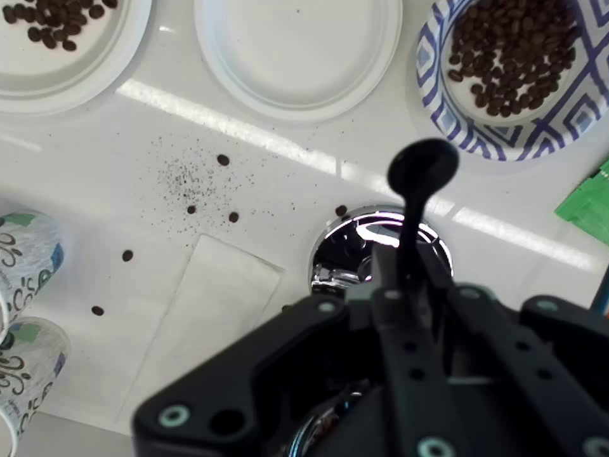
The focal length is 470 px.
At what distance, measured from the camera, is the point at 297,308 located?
0.395ft

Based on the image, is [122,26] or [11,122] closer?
[122,26]

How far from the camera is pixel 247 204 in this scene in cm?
40.1

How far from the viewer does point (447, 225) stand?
405 mm

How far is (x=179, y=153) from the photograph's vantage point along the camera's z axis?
1.267 feet

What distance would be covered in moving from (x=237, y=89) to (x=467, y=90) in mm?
179

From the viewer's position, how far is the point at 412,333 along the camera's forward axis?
0.334ft

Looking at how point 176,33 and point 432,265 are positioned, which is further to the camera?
point 176,33

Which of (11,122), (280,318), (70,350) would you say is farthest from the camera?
(70,350)

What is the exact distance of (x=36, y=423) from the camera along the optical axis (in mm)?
467

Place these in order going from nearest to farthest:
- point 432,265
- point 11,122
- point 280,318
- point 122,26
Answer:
point 280,318 → point 432,265 → point 122,26 → point 11,122

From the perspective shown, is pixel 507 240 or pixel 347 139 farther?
pixel 507 240

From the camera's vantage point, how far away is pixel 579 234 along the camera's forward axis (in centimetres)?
40.5

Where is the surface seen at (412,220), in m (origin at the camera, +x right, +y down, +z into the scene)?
(0.035, -0.003, 0.149)

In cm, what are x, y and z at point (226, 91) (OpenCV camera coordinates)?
(-6.1, -10.8, 36.9)

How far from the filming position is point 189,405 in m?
0.087

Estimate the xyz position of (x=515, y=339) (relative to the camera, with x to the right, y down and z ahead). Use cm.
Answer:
(4.5, 2.4, 9.8)

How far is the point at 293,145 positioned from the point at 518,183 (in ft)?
0.634

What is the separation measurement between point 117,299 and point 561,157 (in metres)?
0.408

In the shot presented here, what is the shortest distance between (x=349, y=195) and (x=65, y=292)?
0.895ft

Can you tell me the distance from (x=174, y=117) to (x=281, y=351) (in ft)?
1.028

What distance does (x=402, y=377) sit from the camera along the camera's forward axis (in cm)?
8.7

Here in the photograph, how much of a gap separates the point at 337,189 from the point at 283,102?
0.085 meters
